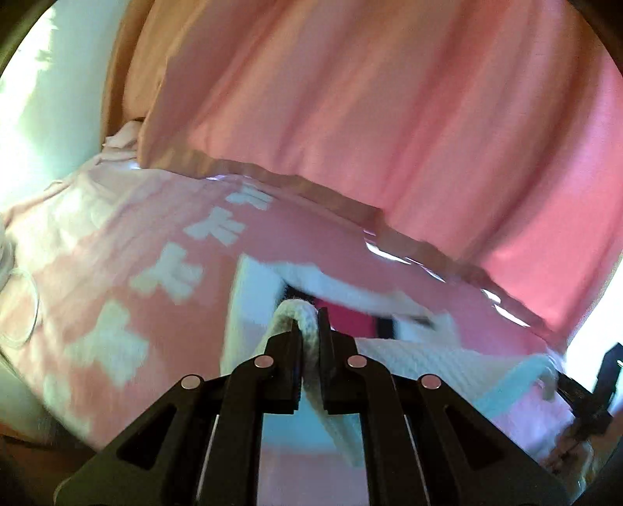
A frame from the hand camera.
Input: Find the depth of the point at (351,117). Answer in millimeters. Digits only.
Output: 455
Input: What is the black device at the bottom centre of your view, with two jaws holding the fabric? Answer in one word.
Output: Gripper
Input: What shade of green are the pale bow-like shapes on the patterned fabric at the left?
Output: They're whitish, not green.
Input: Is pixel (362,188) nearer to the camera than pixel (393,299), or the other way round?
Output: pixel (393,299)
Input: Which of pixel (454,110) and pixel (114,251) is the camera farther from?
Output: pixel (454,110)
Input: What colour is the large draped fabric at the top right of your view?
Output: Pink
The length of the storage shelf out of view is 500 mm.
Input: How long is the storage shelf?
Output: The storage shelf is 500 mm long.
